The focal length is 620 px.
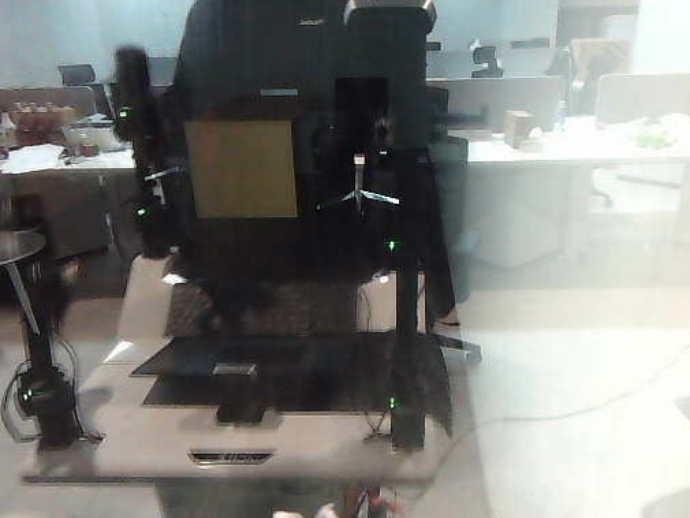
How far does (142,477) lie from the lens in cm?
104.2

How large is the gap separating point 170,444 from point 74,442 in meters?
0.176

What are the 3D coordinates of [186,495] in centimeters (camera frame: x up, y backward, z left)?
(-38.5, -101.6, 25.7)

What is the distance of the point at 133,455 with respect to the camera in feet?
3.535

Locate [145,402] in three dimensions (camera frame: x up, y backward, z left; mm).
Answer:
(-280, -1222, 388)

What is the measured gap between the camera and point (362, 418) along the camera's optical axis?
1145 mm

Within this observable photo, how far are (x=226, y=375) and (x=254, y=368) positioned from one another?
51mm

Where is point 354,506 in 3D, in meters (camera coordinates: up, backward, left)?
(-0.394, -0.982, -0.015)

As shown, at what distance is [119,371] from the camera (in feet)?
4.383

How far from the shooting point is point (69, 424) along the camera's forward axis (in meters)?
1.112

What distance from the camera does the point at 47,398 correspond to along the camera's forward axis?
3.505ft

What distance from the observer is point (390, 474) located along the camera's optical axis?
100.5 cm

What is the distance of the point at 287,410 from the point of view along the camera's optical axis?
1178mm

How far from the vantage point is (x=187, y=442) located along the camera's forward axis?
3.610ft
